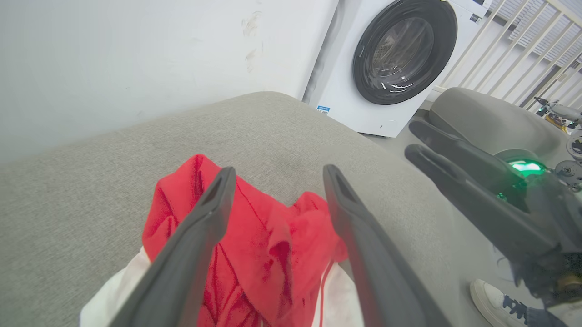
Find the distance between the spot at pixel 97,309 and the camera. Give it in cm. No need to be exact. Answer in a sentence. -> The range from the camera to the spot at pixel 97,309 is 15cm.
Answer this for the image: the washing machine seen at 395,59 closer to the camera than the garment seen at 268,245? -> No.
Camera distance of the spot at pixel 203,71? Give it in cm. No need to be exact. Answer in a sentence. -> The distance between the lens and the spot at pixel 203,71 is 58cm.
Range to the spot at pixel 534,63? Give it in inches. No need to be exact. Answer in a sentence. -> Looking through the camera, the spot at pixel 534,63 is about 68in away.
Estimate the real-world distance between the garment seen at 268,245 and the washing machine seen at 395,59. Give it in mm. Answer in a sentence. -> The garment seen at 268,245 and the washing machine seen at 395,59 sit about 1206mm from each other.
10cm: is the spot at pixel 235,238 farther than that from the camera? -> Yes.
